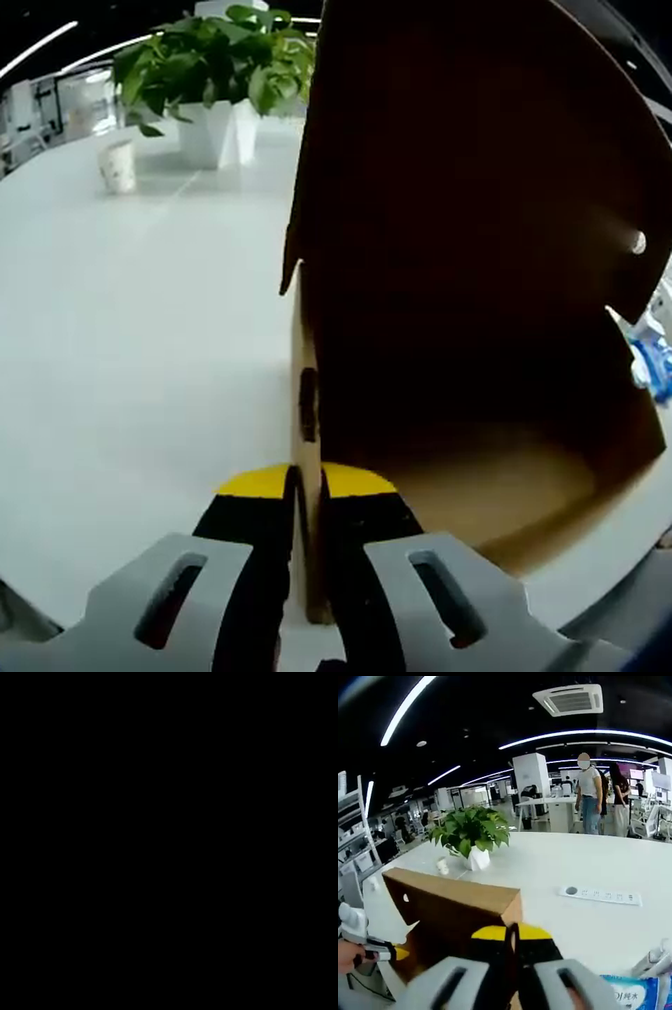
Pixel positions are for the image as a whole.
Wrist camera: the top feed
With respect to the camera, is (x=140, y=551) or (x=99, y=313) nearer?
(x=140, y=551)

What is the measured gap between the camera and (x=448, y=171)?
0.125 meters

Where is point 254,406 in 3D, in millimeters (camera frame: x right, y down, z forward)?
(-53, 47, 187)

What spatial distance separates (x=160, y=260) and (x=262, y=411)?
7.89 inches

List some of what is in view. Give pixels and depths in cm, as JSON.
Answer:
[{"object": "cardboard box", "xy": [465, 462], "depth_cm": 17.9}, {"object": "white table", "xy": [87, 337], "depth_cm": 18.9}]

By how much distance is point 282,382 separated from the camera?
0.201 m

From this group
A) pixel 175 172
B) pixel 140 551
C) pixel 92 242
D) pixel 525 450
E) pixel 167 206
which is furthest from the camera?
pixel 175 172

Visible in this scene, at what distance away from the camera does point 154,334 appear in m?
0.205

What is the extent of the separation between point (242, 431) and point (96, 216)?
1.308 feet

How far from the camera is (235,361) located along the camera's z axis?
205mm

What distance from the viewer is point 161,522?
0.126 meters

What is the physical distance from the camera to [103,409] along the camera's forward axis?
157 mm

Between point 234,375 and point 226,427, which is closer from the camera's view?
point 226,427

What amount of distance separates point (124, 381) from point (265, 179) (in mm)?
367

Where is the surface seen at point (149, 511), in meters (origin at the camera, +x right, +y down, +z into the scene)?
(-0.108, 0.106, 0.128)

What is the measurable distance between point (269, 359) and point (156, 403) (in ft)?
0.292

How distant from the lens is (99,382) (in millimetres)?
169

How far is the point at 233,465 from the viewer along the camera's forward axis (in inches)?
6.27
